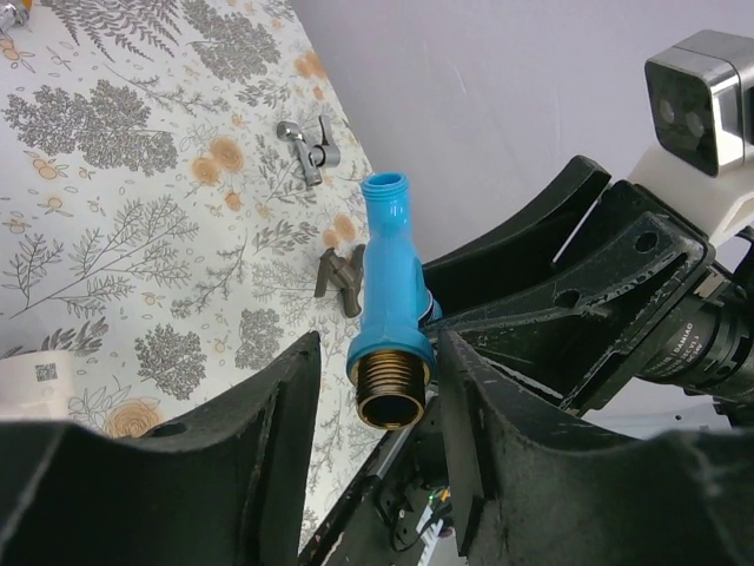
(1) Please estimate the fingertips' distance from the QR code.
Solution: 234 millimetres
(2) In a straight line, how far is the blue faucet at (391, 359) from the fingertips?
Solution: 15 millimetres
